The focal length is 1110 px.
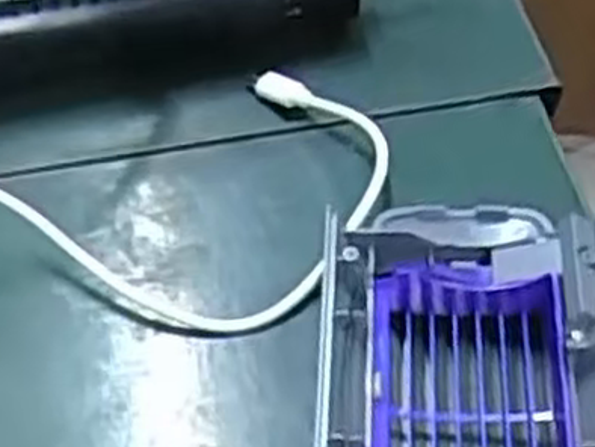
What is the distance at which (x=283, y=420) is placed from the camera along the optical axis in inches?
12.88

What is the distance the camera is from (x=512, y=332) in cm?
34.5

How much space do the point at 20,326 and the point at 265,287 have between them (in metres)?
0.08

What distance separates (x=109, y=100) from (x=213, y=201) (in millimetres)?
63

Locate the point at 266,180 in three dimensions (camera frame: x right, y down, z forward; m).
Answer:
(-0.011, -0.015, 0.384)

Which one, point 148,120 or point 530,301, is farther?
point 148,120

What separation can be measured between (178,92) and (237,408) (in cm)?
13.6

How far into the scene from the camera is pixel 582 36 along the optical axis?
4.157 ft

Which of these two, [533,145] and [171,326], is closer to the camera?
[171,326]

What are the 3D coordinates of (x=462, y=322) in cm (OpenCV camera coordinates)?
(5.1, 3.0, 34.2)

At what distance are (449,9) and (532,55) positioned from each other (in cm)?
3.9

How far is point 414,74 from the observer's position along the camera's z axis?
1.366 ft

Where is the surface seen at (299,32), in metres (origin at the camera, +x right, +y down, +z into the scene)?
(0.001, -0.072, 0.421)

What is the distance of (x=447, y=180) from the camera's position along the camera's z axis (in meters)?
0.38

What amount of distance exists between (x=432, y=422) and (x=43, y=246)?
13.9 centimetres

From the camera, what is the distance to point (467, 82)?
1.357 feet

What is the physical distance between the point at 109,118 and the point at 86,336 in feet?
0.30

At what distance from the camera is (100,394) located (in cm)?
33.5

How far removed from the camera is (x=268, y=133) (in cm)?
39.8

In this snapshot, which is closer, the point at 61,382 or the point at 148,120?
the point at 61,382

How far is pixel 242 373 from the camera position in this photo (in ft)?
1.11
